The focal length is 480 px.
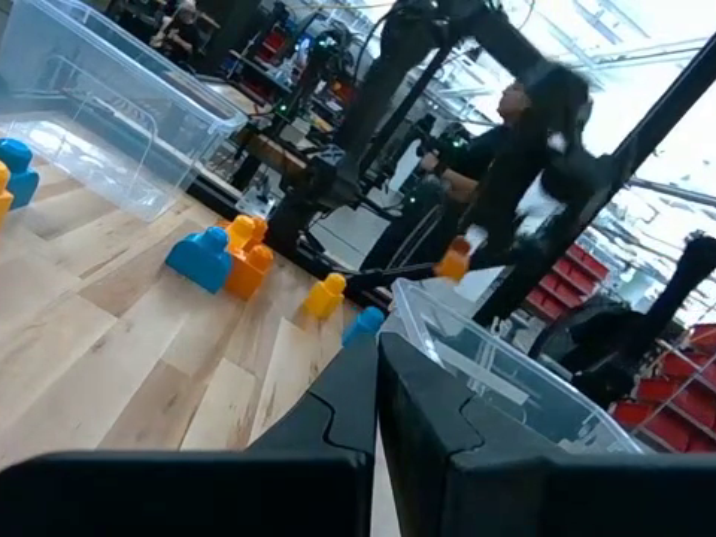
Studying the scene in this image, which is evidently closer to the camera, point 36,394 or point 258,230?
point 36,394

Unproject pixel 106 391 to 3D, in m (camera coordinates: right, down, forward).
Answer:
(-0.166, 0.081, 0.308)

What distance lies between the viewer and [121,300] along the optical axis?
1.311 ft

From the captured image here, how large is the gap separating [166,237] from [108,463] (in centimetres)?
56.4

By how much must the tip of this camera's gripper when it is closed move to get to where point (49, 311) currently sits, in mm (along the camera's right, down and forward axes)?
(-226, 11, 225)

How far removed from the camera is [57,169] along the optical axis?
1.715 ft

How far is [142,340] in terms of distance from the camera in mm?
374

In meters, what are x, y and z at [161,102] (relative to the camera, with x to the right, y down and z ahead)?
(-0.208, -0.176, 0.501)

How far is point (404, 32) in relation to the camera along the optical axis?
67.5 centimetres

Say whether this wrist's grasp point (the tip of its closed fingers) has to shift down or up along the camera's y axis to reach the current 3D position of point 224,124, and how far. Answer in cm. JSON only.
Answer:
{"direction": "up", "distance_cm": 17.4}

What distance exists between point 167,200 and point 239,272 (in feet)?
0.411

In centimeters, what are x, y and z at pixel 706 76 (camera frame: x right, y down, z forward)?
(48.6, -26.8, 69.4)

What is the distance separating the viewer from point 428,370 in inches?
3.31

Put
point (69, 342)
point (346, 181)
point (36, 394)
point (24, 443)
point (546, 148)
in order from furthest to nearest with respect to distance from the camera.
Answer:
point (346, 181) > point (546, 148) > point (69, 342) > point (36, 394) > point (24, 443)

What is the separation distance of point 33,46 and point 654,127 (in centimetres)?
79.7

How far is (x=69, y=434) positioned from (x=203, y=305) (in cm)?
22.3

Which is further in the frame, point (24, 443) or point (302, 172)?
point (302, 172)

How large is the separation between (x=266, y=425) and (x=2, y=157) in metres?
0.303

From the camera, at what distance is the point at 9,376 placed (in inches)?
10.67

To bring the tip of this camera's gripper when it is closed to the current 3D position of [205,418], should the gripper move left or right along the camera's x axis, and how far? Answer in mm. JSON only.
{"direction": "left", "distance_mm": 117}

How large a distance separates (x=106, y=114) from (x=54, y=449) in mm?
384

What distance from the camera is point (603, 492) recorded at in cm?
3.5

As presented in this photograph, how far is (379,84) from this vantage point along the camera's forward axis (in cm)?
70.4

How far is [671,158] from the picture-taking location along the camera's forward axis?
468.4 cm

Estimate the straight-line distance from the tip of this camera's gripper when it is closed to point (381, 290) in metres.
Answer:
0.702

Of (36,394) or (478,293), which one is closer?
(36,394)

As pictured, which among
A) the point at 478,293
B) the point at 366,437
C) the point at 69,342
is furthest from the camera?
the point at 478,293
